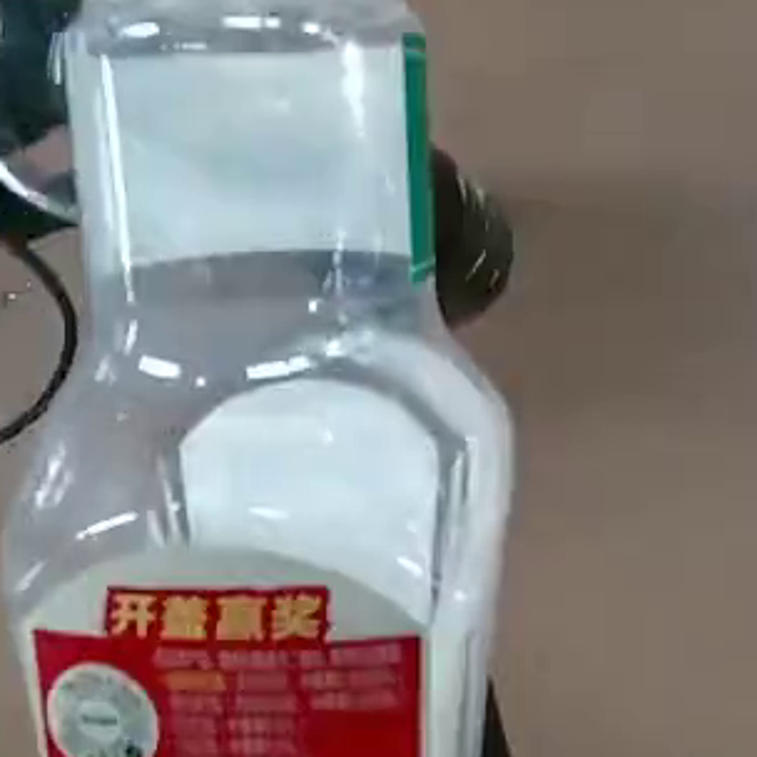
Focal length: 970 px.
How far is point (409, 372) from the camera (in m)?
0.107
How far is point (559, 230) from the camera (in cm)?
59.8
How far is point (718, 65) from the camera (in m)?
0.571
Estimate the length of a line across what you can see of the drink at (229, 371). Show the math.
Actual size ≈ 4.7 cm
Edges: (73, 371), (481, 371)
Size in the image = 481 - 73 = 408 px
